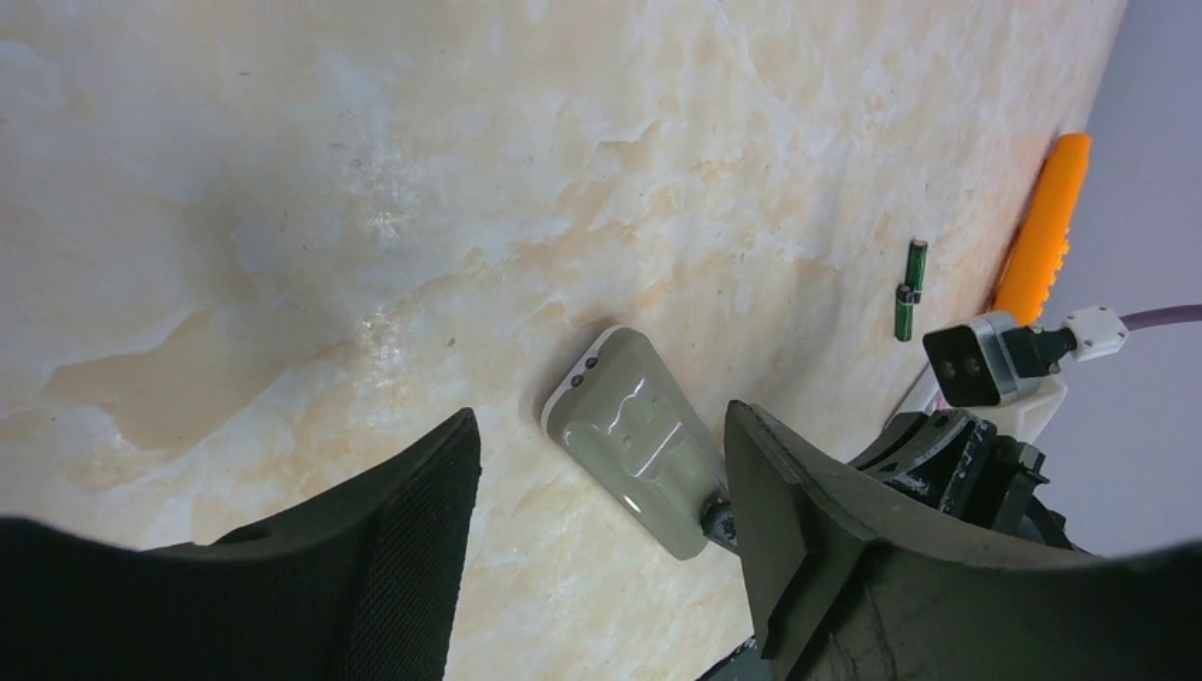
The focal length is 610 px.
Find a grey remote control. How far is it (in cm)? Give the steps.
Position in the image: (631, 440)
Edges: (607, 489), (689, 403)
Size in the image = sqrt((689 - 607)^2 + (489 - 403)^2) = 119 px
Actual size: about 4.6 cm
Depth = focal length * actual size / size in the image = 610 * 4.6 / 119 = 23.6 cm
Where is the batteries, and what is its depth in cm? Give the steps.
Position in the image: (917, 267)
Edges: (899, 341), (919, 241)
Size in the image = sqrt((919 - 899)^2 + (341 - 241)^2) = 102 px
Actual size: about 7.0 cm
Depth = focal length * actual size / size in the image = 610 * 7.0 / 102 = 41.9 cm
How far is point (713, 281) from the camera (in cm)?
26.2
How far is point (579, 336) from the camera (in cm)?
21.8
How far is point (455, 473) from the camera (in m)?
0.120
